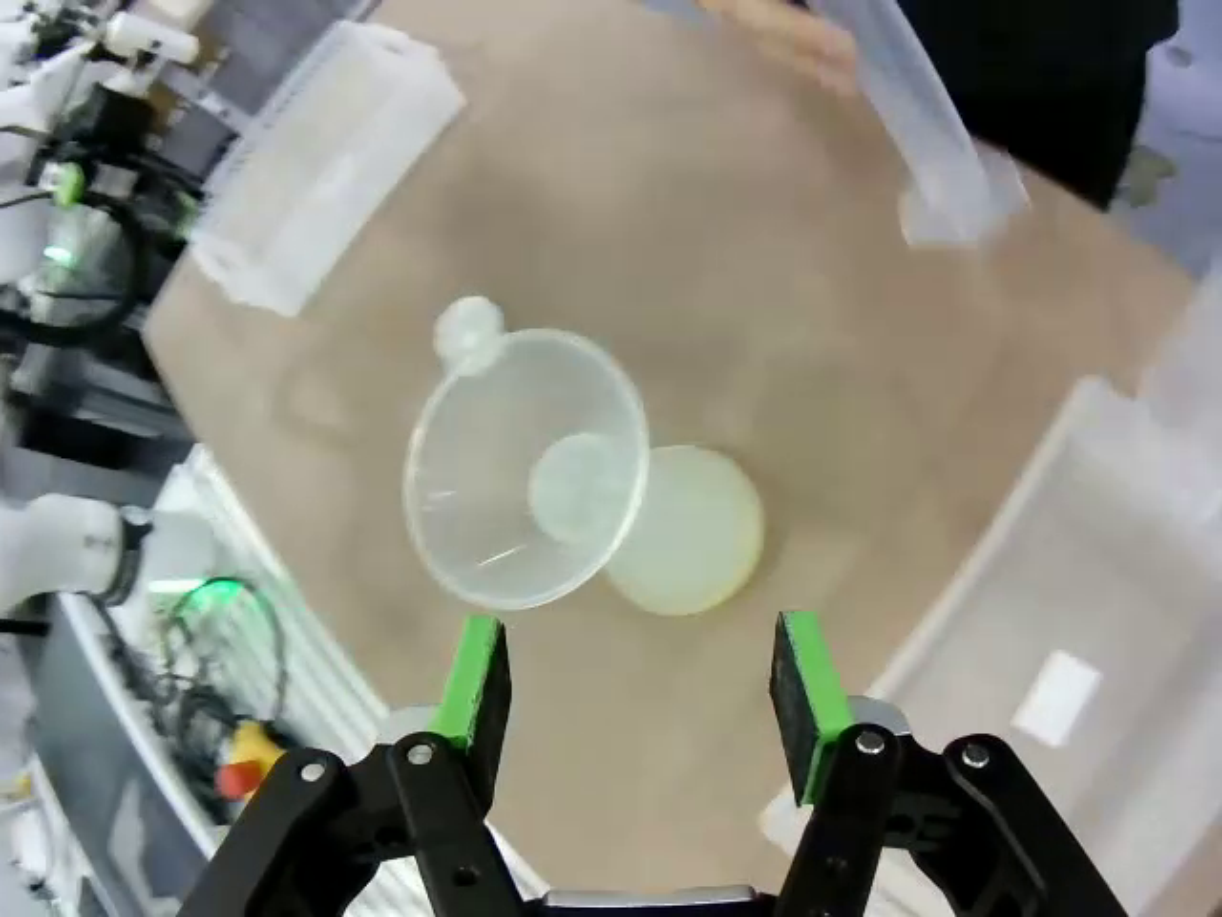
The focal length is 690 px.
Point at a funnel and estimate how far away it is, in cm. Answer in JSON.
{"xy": [537, 488], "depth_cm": 29.1}
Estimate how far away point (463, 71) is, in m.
0.603
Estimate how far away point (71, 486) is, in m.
2.076
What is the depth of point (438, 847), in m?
0.081
